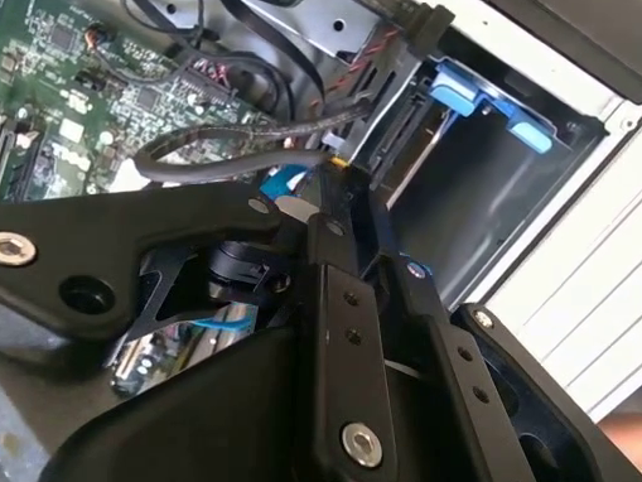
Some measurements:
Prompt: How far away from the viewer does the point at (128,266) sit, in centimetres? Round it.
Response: 8

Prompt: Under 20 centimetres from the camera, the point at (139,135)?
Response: no

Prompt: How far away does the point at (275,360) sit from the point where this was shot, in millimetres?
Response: 83

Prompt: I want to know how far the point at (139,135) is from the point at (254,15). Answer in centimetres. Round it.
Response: 15

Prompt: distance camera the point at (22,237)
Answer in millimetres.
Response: 73

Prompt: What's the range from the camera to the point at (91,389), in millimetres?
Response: 70

